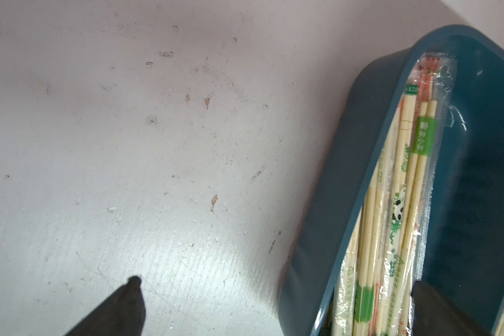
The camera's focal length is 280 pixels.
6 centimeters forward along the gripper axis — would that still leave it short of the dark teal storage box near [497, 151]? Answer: Yes
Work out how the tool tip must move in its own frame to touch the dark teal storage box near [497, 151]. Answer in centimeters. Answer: Right by 19.5 centimeters, down by 3.1 centimeters, forward by 15.5 centimeters
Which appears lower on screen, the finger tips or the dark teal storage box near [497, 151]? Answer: The finger tips
